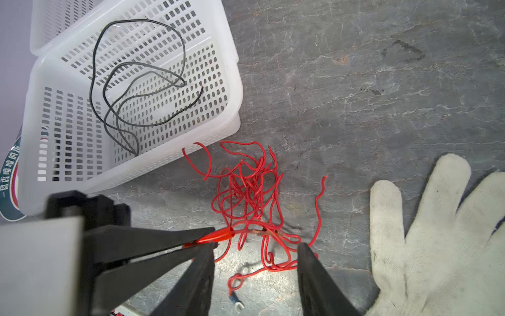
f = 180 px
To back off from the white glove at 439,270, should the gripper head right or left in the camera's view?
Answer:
left
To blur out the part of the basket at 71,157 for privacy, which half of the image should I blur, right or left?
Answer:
left
